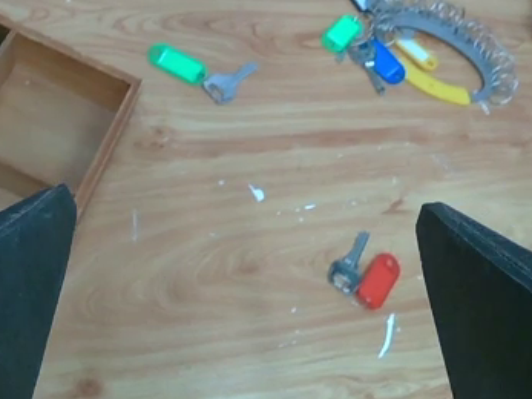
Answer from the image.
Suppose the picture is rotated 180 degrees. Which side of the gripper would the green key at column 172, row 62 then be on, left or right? right
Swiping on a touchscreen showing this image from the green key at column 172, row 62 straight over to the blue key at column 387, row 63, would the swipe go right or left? right
